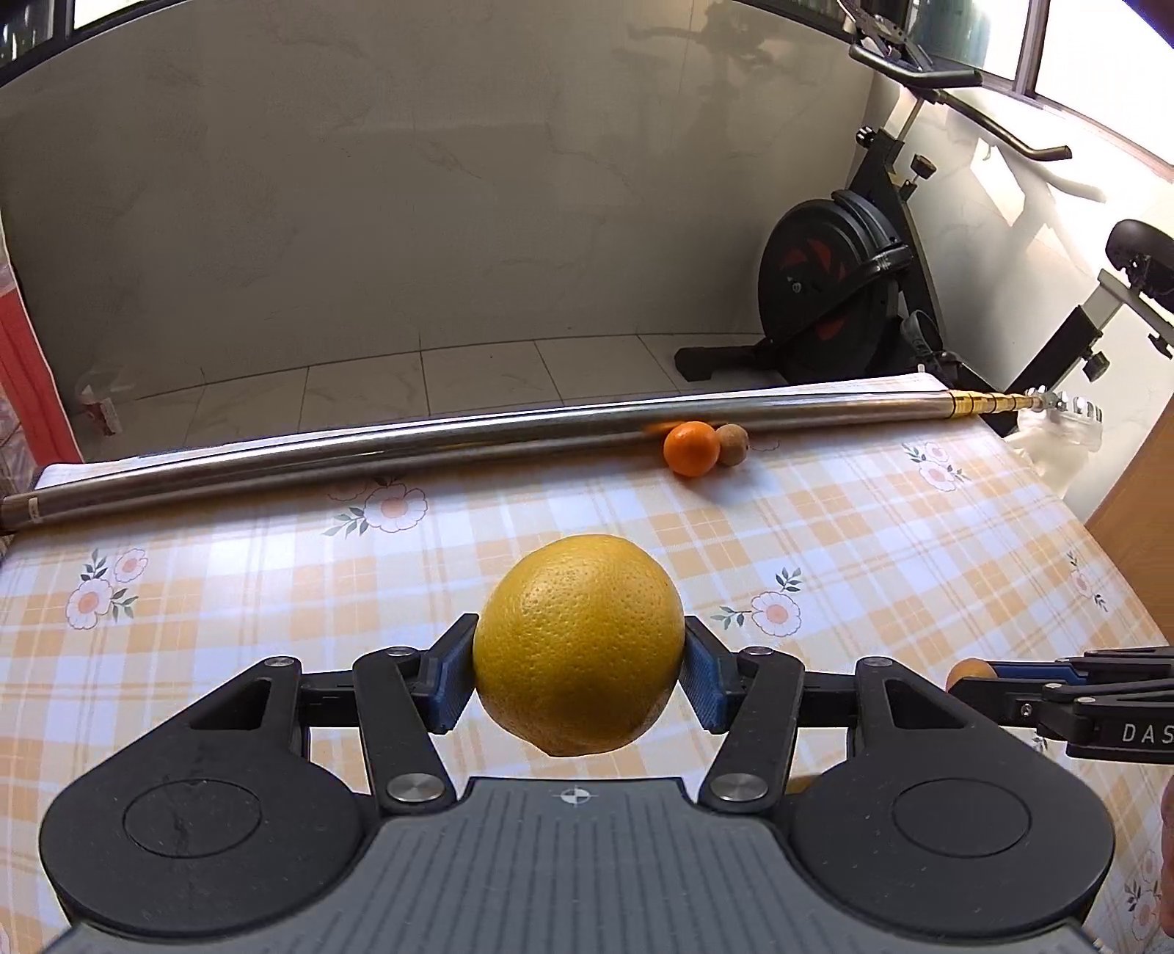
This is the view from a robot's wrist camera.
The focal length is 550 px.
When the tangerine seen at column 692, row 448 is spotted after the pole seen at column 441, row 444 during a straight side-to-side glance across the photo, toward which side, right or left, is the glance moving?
right
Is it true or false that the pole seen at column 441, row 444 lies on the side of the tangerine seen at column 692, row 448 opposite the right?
true
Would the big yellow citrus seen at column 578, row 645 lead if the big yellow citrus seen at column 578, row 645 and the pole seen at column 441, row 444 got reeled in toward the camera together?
yes
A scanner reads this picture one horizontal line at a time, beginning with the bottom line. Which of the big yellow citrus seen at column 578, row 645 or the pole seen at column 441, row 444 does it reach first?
the big yellow citrus
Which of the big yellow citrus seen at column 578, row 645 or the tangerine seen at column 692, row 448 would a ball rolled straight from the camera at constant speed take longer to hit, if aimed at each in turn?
the tangerine
